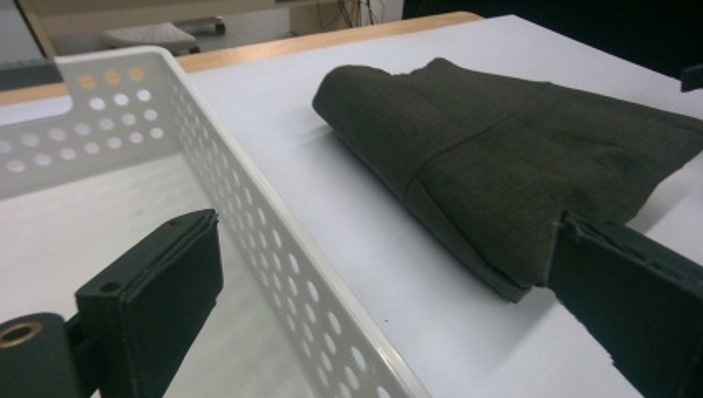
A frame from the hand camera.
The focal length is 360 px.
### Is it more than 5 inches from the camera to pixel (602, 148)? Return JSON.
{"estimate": true}

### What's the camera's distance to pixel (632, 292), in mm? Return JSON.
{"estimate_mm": 69}

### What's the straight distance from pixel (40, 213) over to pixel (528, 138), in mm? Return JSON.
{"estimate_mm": 344}

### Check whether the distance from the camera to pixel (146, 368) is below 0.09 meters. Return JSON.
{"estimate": true}

